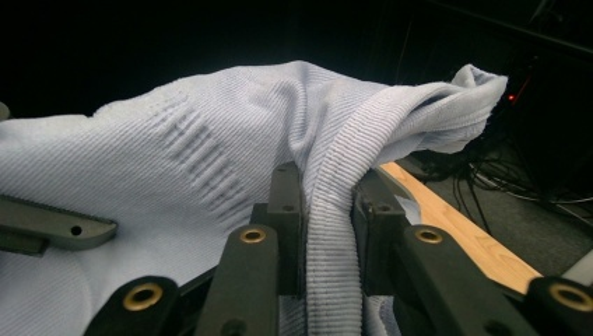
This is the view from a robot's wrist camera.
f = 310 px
1. Along the viewing direction, how far away is the spot at (568, 125)? Roughly is fine.
49 inches
2. Need depth of the spot at (322, 41) from the camera. Roughly is fine.
44 inches
3. What distance is the spot at (155, 171) from the camera at? Roughly is fine.
4 inches
